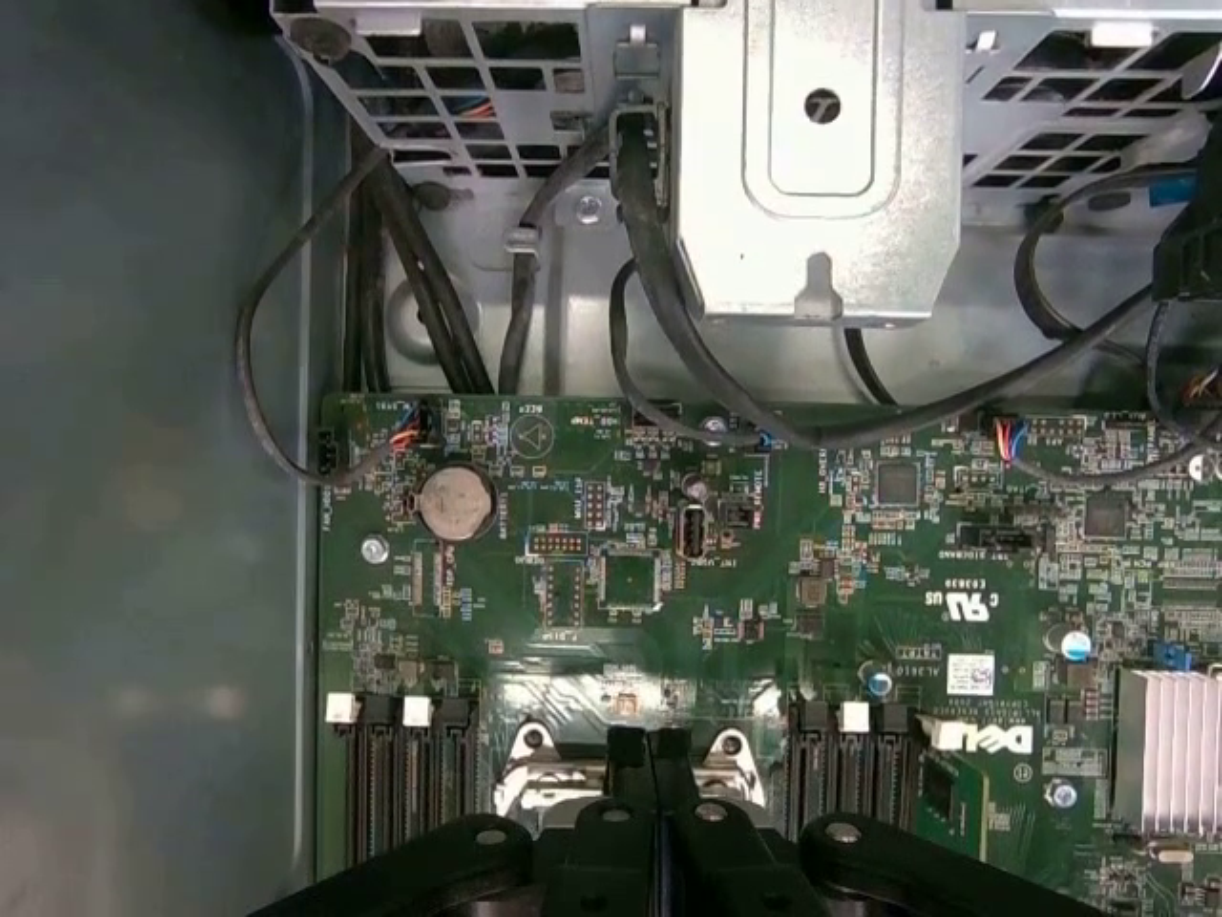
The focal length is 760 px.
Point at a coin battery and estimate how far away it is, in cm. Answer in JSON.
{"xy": [455, 501], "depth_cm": 20.8}
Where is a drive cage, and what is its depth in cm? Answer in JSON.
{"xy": [821, 155], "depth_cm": 12.8}
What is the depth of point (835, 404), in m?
0.211
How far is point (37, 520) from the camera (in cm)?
11.4
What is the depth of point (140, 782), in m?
0.141
